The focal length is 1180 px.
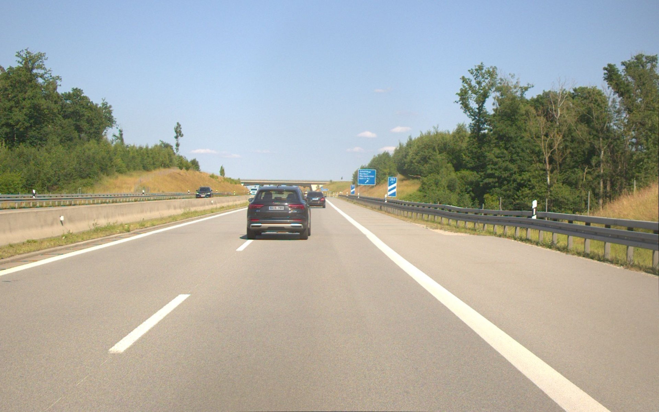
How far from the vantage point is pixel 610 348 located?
11.5 metres

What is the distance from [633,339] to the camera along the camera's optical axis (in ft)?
39.9

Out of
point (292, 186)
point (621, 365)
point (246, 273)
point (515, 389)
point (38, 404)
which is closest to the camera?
point (38, 404)

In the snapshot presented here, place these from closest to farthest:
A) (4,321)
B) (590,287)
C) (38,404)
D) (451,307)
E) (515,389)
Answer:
(38,404), (515,389), (4,321), (451,307), (590,287)

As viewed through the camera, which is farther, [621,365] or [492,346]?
[492,346]

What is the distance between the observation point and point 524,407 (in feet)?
27.2

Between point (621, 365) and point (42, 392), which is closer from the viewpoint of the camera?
point (42, 392)

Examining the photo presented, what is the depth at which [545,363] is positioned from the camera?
1047 centimetres

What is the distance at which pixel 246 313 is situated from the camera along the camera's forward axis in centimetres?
1445

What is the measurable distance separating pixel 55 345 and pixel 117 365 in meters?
1.56

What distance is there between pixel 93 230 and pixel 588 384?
2829cm

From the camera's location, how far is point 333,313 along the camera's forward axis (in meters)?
14.6

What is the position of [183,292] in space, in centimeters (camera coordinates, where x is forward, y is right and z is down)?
(1725, -211, 132)

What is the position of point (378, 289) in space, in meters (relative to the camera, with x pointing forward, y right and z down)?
(18.25, 0.80, 1.35)

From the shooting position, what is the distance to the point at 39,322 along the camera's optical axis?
43.4 feet

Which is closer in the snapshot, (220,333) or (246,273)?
(220,333)

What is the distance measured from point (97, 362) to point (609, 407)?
14.7ft

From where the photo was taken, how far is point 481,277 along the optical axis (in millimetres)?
20604

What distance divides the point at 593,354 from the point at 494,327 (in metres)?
2.15

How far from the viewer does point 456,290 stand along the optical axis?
17.9 meters

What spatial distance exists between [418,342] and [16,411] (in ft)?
16.1

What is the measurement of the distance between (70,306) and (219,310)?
1927mm

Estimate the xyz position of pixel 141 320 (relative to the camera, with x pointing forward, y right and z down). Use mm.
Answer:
(13571, -2142, 1354)
